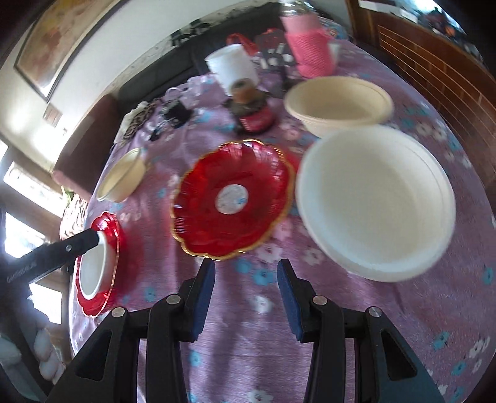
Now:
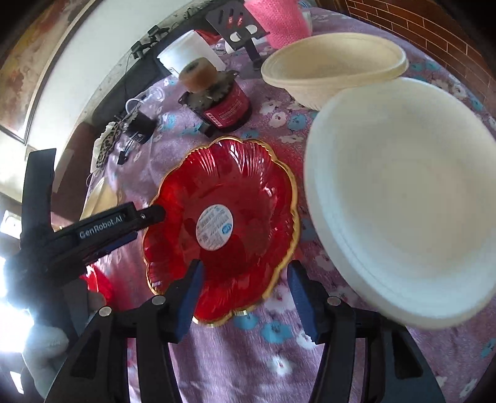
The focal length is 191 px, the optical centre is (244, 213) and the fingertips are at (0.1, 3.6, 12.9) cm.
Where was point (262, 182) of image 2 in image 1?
[272, 175]
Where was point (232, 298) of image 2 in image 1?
[237, 244]
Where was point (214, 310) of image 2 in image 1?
[220, 252]
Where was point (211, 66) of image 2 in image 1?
[253, 87]
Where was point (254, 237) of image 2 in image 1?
[259, 209]
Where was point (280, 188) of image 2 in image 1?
[283, 181]
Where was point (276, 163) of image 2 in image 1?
[285, 164]
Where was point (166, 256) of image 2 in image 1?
[190, 214]
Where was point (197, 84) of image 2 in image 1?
[241, 98]
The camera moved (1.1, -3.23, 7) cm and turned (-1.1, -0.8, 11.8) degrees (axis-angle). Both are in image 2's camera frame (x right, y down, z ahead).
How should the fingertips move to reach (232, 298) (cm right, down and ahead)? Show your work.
In image 1: (237, 244)
Lens distortion: too large to triangulate
Depth: about 12.8 cm
Right of the camera: about -0.9 cm
Down from the camera: about 6.1 cm
From the fingertips = (right, down, depth) - fingertips = (-0.9, 6.1, 12.8) - (0.1, 3.6, 12.9) = (-1.0, 2.5, -0.1) cm
Between the fingers? no
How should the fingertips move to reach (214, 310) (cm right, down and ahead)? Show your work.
In image 1: (220, 252)
Lens distortion: too large to triangulate
Depth: about 12.7 cm
Right of the camera: about -2.2 cm
Down from the camera: about 7.1 cm
From the fingertips = (right, down, depth) - fingertips = (-2.2, 7.1, 12.7) - (0.1, 3.6, 12.9) = (-2.3, 3.5, -0.2) cm
Between the fingers? no
